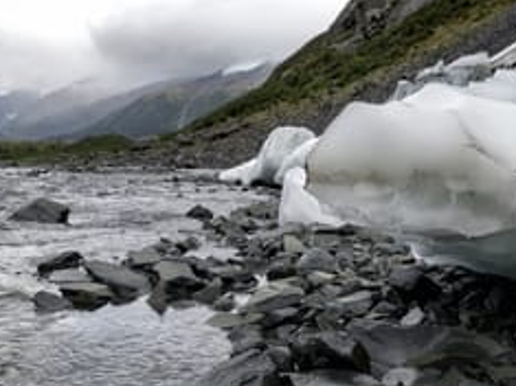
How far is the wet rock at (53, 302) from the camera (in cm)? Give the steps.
Edges: (32, 301), (68, 301)
Actual size ≈ 31.4 cm
Apparent size = 68 - 32 = 36 px
Focal length ≈ 690 px
Depth = focal length · actual size / apparent size = 690 · 31.4 / 36 = 601.8 cm
